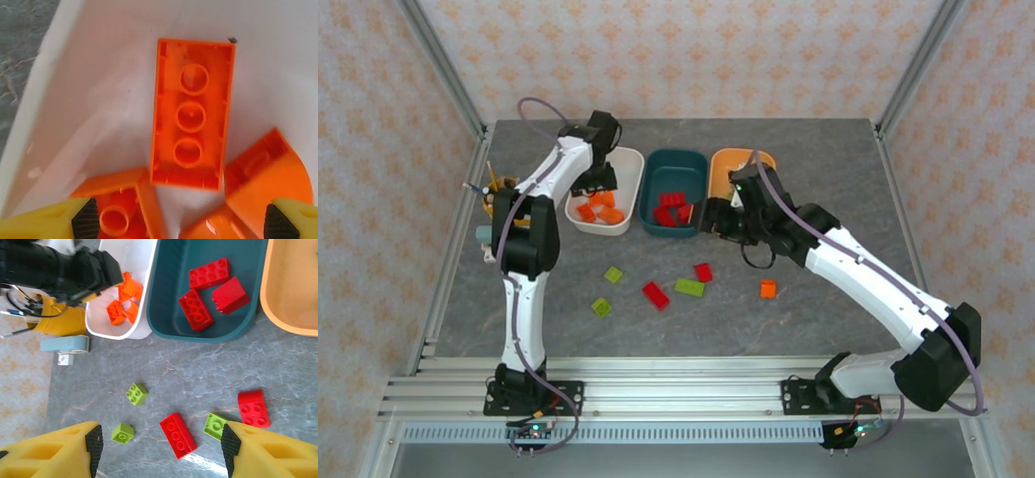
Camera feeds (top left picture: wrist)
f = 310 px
Measured point to point, point (194, 89) and the white tub @ (80, 67) are 5cm apart.
The z-distance from the camera to the white tub @ (80, 67) is 14cm.
The distance from the camera to point (194, 89) is 13cm.
From the lens, point (240, 186) is about 11cm away.
Point (213, 1) lies at roughly 13cm from the camera.
The distance between the lens and point (285, 188) is 11cm.
In camera coordinates, point (61, 209) has a depth of 8cm.
Looking through the camera, point (286, 22) is about 12cm away.
